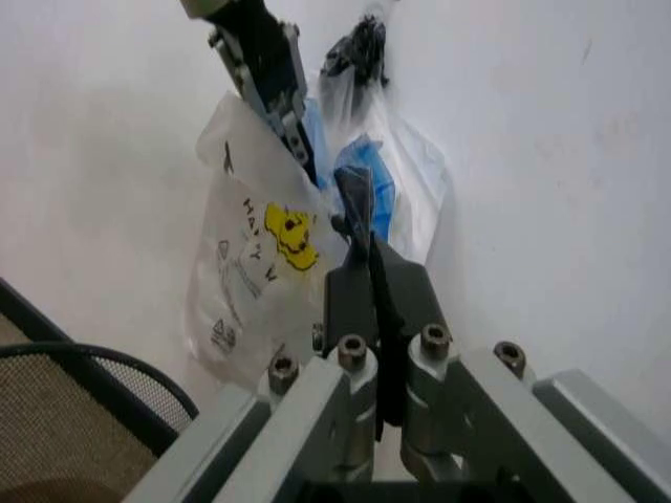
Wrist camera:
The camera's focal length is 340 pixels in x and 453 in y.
[INFO] point (228, 374) z distance from camera: 0.491 m
[INFO] point (228, 374) ↔ the yellow smiley at (288, 233) distance: 0.179 m
[INFO] true distance point (316, 245) to point (102, 94): 0.478 m
[INFO] more distant: point (102, 94) or the yellow smiley at (288, 233): point (102, 94)
[INFO] measured depth of point (318, 22): 0.496 m
[INFO] point (59, 77) distance from lens: 0.643 m
[INFO] point (167, 289) to point (316, 245) depth separation: 0.129 m
[INFO] point (50, 130) camera range: 0.654 m
